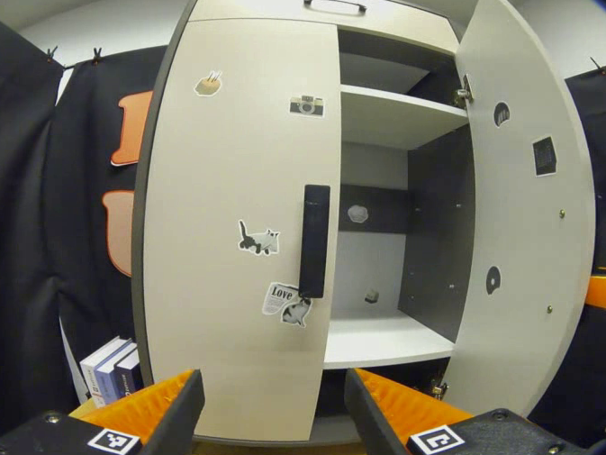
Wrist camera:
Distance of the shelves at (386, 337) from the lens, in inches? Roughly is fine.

20 inches

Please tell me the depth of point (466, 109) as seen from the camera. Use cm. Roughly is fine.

43 centimetres

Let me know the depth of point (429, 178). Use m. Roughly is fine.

0.62 metres

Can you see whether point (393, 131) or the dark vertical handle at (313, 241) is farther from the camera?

point (393, 131)

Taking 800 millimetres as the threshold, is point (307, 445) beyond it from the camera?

no

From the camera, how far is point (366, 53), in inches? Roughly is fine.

20 inches

